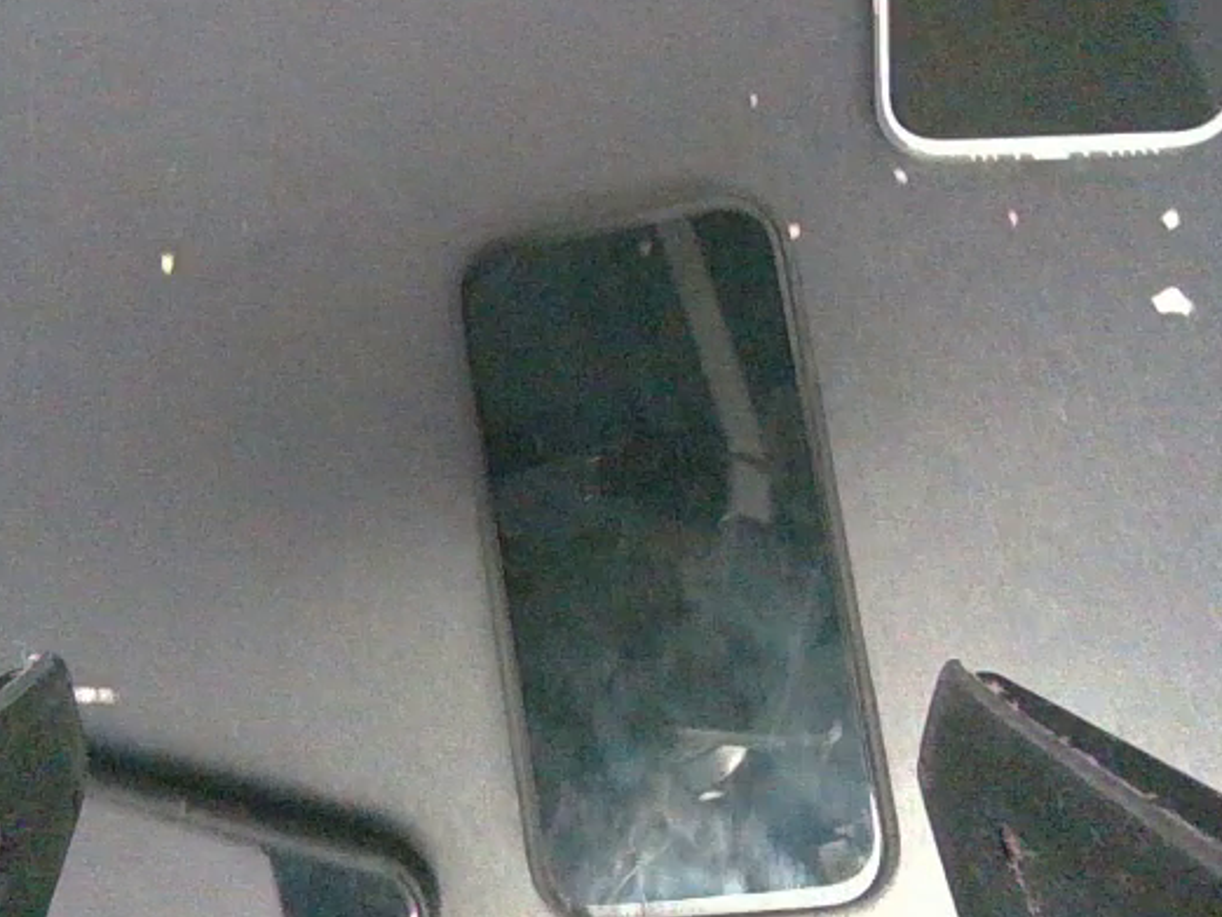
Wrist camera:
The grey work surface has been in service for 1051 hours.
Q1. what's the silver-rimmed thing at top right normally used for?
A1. It's normally used for calls, messaging and running apps.

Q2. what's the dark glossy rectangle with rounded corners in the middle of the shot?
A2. A smartphone in a dark case

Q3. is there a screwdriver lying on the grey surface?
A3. No, there's no screwdriver in view.

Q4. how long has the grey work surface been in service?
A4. It has been in service for 1051 hours.

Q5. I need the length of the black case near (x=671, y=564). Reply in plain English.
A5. Roughly 15.2 centimeters.

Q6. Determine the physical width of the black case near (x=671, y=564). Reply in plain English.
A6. Looks like 7.8 centimeters.

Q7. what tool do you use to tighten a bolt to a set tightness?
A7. A torque wrench

